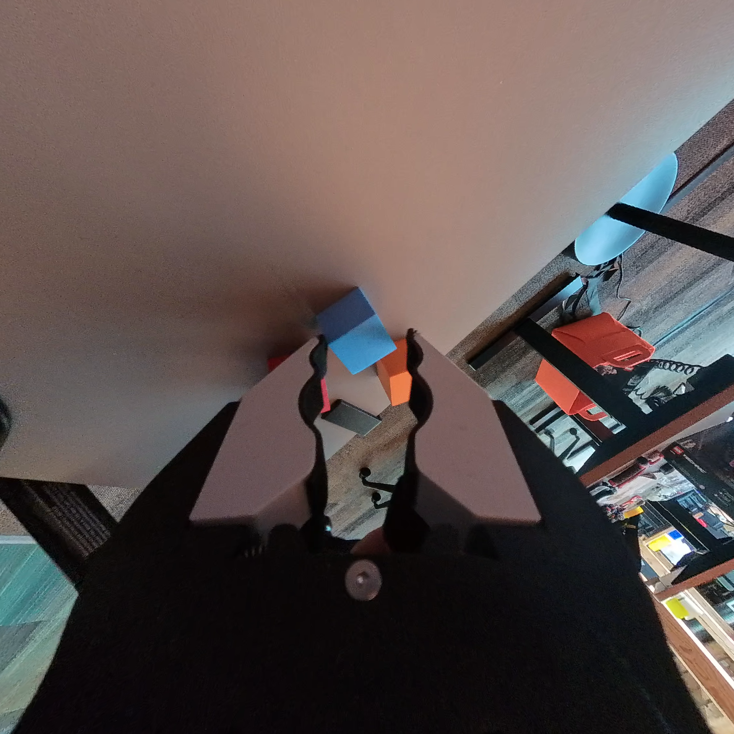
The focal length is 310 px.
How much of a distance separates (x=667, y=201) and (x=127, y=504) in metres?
2.46

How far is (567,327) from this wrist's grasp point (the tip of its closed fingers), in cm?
162.2

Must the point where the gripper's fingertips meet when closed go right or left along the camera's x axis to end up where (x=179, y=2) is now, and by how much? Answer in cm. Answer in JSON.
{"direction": "left", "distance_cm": 4.8}

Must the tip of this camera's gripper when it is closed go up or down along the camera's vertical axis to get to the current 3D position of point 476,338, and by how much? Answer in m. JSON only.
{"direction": "up", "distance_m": 0.110}

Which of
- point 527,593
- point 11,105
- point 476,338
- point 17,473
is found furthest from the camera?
point 476,338

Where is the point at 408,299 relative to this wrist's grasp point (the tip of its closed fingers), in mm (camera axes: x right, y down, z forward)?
(22, -21, 13)

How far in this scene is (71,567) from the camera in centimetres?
16.5

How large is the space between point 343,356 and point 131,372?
9.6 centimetres

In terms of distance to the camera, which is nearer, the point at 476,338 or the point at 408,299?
the point at 408,299

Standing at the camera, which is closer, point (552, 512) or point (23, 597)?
point (552, 512)

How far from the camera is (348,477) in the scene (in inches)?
70.69

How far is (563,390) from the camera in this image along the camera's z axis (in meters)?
1.52

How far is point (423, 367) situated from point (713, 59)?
7.46 inches

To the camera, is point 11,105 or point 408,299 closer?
point 11,105

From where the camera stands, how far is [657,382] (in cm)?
215.4

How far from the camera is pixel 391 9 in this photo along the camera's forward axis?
9.2cm

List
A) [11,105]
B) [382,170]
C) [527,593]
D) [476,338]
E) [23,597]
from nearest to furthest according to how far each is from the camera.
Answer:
[527,593] → [11,105] → [382,170] → [476,338] → [23,597]

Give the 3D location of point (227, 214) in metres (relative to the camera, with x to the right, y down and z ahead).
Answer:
(-0.051, -0.055, 0.112)

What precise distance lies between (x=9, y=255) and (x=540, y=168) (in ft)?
0.68

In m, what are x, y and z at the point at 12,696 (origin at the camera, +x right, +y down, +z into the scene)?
(-2.425, 2.253, 2.104)

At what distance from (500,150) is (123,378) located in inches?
7.59

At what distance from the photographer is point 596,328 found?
1.42 m

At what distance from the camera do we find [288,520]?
0.07 meters

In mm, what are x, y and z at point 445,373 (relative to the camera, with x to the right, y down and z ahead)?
(27, 2, 105)

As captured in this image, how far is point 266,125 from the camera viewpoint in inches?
3.92

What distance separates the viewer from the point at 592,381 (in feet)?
3.54

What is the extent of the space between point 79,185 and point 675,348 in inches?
117.17
